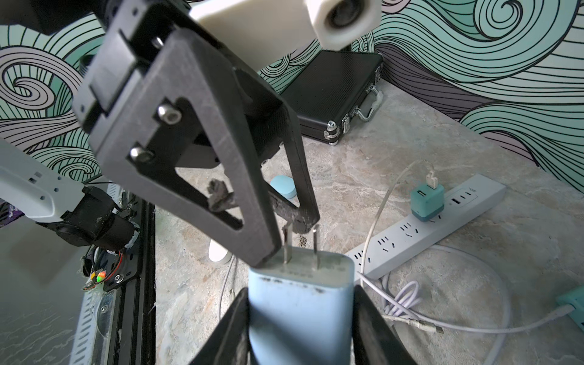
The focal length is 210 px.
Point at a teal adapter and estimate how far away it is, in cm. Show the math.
Position in the image: (427, 201)
Edges: (427, 184), (427, 220)
Apparent size = 220 − 184 = 36 px
Real size ≈ 5.2 cm
Depth = focal length × real size ÷ apparent size = 210 × 5.2 ÷ 36 = 30.3 cm
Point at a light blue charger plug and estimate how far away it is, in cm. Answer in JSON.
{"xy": [300, 316], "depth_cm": 7.6}
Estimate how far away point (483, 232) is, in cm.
32.8
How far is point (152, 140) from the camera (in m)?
0.08
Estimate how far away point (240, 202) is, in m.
0.08
